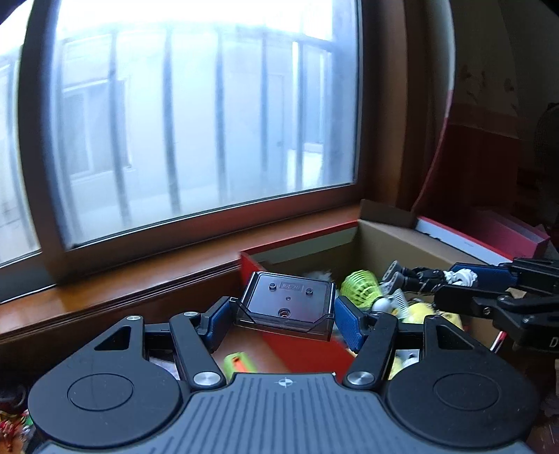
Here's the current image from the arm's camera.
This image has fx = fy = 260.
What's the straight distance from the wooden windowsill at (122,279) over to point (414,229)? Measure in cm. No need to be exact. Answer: 64
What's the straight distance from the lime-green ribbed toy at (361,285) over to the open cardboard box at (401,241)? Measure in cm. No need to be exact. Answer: 12
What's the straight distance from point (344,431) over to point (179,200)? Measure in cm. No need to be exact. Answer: 58
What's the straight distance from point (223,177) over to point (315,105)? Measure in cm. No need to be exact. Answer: 33
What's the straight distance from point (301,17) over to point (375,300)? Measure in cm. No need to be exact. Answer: 71
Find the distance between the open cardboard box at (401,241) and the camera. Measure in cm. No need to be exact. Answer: 42
